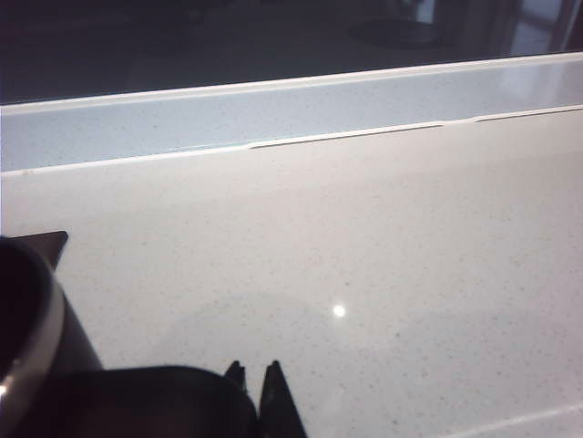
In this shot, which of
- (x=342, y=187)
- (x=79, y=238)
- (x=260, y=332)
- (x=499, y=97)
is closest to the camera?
(x=260, y=332)

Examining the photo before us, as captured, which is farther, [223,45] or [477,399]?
[223,45]

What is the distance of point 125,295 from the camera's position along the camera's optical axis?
0.242 metres

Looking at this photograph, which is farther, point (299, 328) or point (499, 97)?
point (499, 97)

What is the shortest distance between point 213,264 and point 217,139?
154 mm

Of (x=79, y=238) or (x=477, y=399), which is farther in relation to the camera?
(x=79, y=238)

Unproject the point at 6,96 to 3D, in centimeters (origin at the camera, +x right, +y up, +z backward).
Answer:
(-23.9, 10.0, -34.1)

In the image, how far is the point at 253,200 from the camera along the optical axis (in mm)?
321

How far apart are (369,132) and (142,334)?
10.87 inches

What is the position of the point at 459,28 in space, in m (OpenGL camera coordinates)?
(0.149, 0.172, -0.381)

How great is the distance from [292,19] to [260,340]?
10.55 inches

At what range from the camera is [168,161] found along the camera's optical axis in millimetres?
375

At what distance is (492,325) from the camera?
215mm

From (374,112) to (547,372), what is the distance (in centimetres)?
26.4

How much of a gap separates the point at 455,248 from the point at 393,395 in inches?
4.54

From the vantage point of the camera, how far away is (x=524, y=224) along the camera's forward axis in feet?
0.930

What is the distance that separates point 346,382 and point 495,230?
0.157m

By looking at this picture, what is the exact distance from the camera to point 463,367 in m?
0.196

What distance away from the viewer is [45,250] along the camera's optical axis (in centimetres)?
27.6

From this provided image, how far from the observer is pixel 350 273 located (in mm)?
251

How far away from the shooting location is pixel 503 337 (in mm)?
208

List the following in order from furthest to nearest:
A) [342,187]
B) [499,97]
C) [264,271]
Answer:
[499,97] → [342,187] → [264,271]

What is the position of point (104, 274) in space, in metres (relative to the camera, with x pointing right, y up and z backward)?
(-0.119, -0.035, -0.258)
